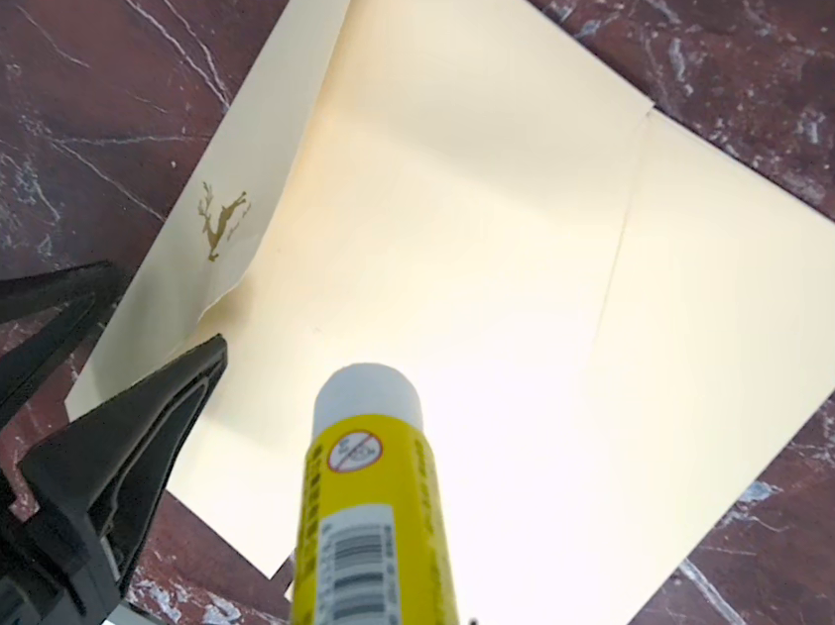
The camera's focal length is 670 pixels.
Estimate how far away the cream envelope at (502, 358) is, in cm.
22.7
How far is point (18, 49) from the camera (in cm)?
24.5
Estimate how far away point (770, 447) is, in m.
0.219
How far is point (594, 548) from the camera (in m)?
0.242
